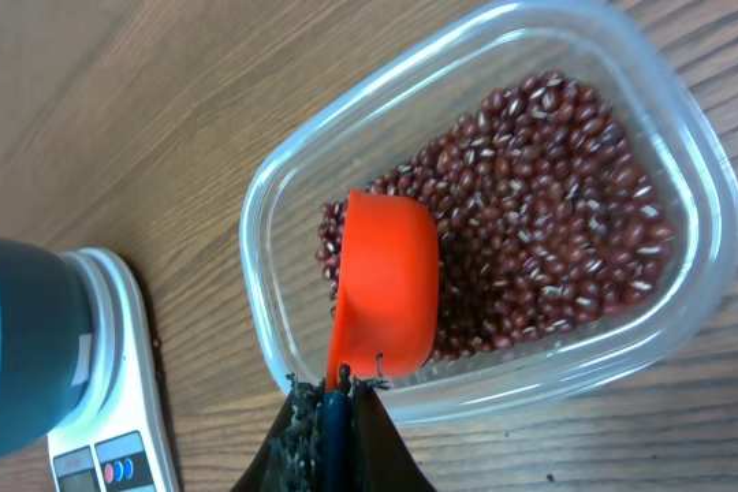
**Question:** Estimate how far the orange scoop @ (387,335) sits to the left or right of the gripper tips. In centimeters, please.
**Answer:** 1.1 right

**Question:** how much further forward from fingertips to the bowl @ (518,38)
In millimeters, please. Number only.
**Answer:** 83

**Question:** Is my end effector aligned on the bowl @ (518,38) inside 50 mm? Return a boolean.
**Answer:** False

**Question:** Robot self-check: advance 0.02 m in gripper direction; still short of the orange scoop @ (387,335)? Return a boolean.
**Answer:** True

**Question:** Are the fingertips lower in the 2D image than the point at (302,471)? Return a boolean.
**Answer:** False

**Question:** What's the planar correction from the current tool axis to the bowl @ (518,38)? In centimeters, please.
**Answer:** 5.4 right, 7.2 up

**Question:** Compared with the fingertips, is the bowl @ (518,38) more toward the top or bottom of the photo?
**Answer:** Top

